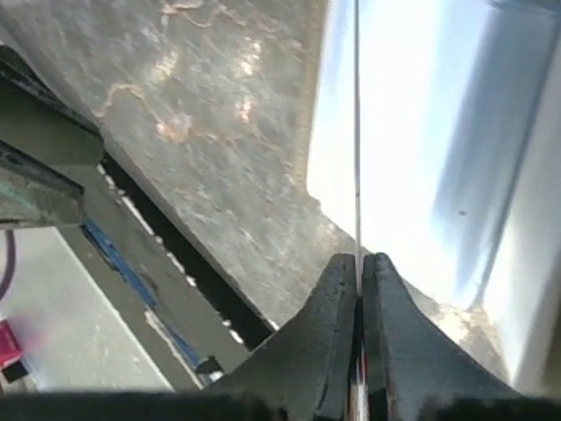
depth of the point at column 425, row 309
The depth of the point at column 425, row 309 is 22.6 cm.
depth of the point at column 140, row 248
The depth of the point at column 140, row 248 is 42.1 cm.
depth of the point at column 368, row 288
The depth of the point at column 368, row 288 is 12.1 cm.
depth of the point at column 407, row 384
The depth of the point at column 407, row 384 is 7.8 cm.
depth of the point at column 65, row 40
The depth of the point at column 65, row 40 is 39.8 cm.
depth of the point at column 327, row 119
The depth of the point at column 327, row 119 is 21.4 cm.
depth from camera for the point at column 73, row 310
Measured from the camera, the point at column 73, row 310 is 59.2 cm away.
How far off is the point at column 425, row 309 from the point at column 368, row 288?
distance from the point at column 368, row 288 to the point at column 425, row 309 is roughly 11.2 cm
